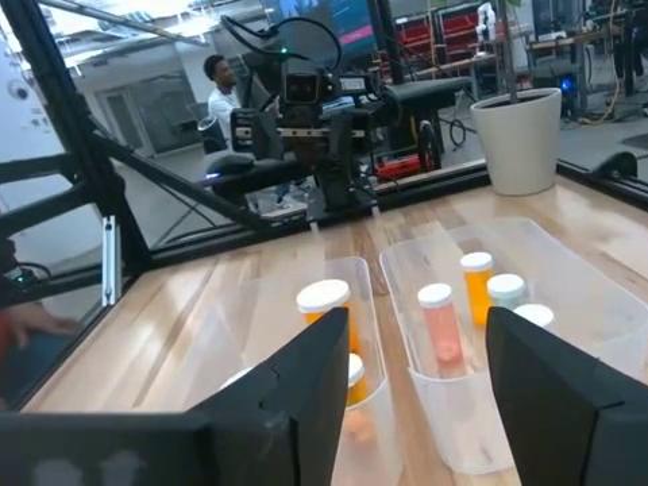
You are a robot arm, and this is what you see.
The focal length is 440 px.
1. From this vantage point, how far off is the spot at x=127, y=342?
Looks like 53 centimeters.
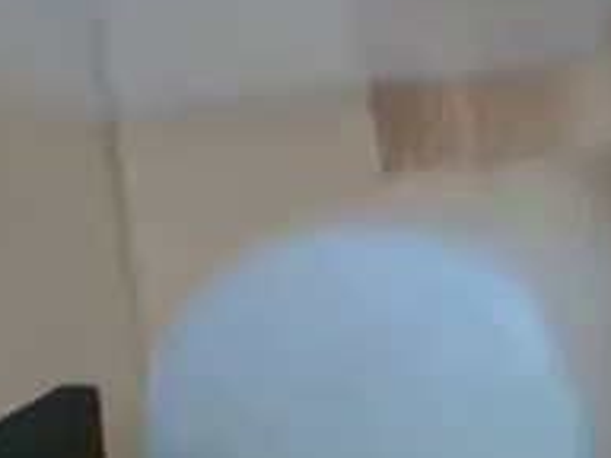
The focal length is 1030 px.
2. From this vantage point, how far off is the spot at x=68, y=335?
Looks like 16 centimeters.
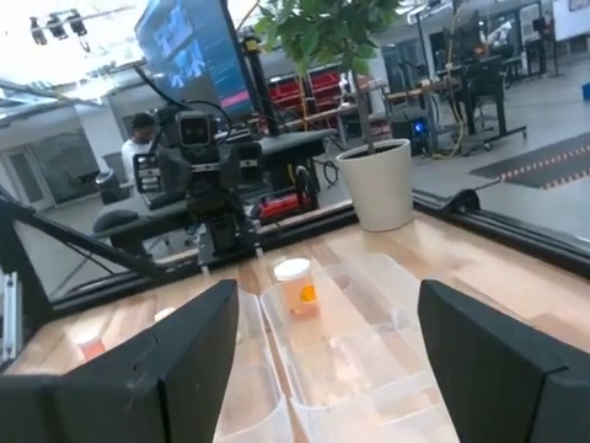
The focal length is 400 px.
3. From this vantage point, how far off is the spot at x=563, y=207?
Looks like 247 centimeters.
